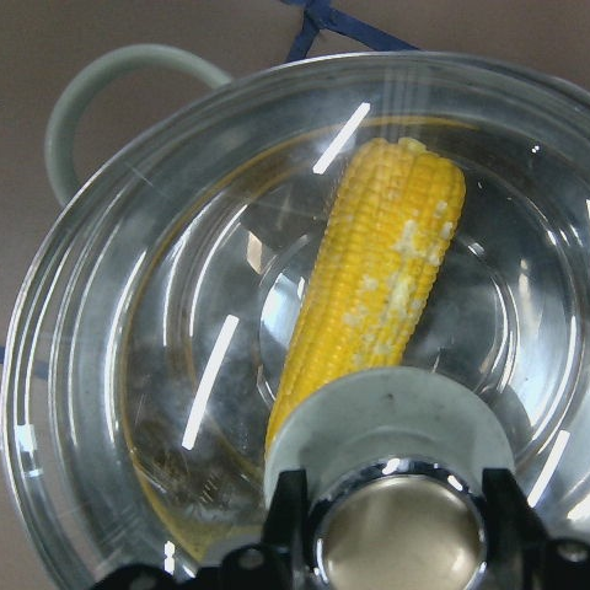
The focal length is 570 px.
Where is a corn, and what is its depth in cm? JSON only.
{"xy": [400, 197], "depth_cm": 22.0}
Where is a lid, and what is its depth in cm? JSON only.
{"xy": [583, 307], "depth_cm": 25.6}
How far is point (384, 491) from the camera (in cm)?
13.0
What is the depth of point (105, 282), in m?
0.195
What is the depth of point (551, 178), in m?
0.212
